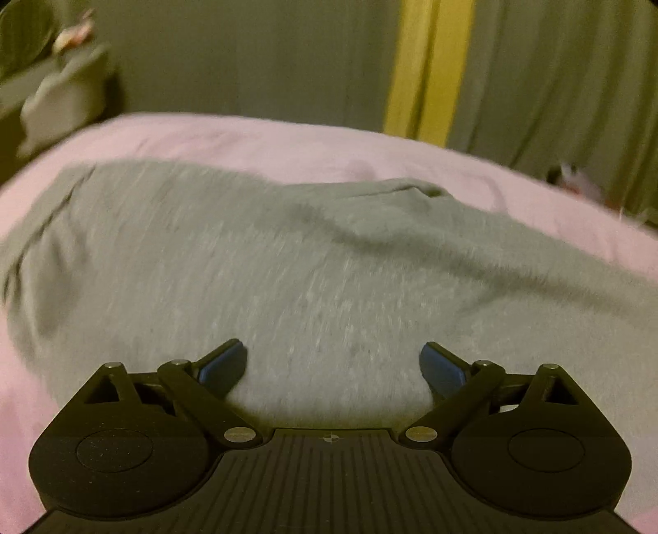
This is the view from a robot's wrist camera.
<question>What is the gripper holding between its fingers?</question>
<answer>Nothing, its fingers are open</answer>
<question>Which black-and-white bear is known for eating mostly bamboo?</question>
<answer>The giant panda</answer>
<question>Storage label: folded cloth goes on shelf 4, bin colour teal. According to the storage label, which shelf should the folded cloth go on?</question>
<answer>Shelf 4</answer>
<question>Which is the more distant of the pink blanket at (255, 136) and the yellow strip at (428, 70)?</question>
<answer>yellow strip</answer>
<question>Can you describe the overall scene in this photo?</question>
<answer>A grey piece of fabric is spread over a pink-covered surface, with a black two-fingered gripper at the bottom of the view. Behind it are a greyish backdrop, a yellow vertical strip and some blurry items at the upper left.</answer>
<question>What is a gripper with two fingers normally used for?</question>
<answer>It is used for grasping and moving objects.</answer>
